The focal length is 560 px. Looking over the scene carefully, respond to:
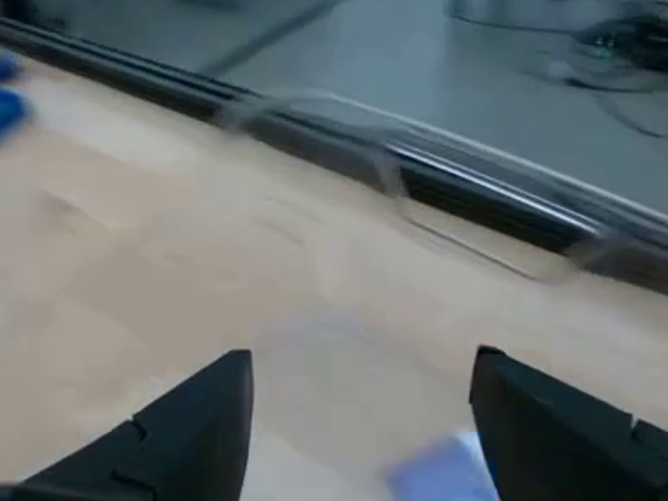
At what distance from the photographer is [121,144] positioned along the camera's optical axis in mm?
376

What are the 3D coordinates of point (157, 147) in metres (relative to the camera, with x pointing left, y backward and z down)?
(0.119, -0.372, -0.069)

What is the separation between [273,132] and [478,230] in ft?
0.507

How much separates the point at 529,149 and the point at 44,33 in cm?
155.6

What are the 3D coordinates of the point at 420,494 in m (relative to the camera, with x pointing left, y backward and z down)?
(-0.027, -0.175, 0.078)

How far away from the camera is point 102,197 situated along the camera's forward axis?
0.335 meters

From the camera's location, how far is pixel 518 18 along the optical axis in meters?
2.423

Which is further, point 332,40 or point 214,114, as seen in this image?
point 332,40

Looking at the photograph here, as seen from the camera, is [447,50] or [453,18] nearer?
[447,50]

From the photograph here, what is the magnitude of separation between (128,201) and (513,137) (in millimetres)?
1675

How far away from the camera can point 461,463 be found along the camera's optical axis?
0.590ft

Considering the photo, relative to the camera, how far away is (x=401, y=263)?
287mm

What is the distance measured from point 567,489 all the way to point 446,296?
0.657ft

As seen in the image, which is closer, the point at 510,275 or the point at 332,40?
the point at 510,275

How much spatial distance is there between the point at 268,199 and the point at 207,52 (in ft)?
7.188

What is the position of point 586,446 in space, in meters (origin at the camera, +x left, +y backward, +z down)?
(-0.031, -0.068, 0.024)

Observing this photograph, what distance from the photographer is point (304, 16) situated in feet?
8.275

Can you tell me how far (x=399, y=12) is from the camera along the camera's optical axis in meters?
2.514

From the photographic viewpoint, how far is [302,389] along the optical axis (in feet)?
0.776

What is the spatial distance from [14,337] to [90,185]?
0.386 ft

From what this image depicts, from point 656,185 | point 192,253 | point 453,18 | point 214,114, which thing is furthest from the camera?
point 453,18

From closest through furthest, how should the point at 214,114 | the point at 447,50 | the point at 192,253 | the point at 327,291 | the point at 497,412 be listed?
the point at 497,412 → the point at 327,291 → the point at 192,253 → the point at 214,114 → the point at 447,50

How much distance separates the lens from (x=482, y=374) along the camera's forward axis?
0.099m
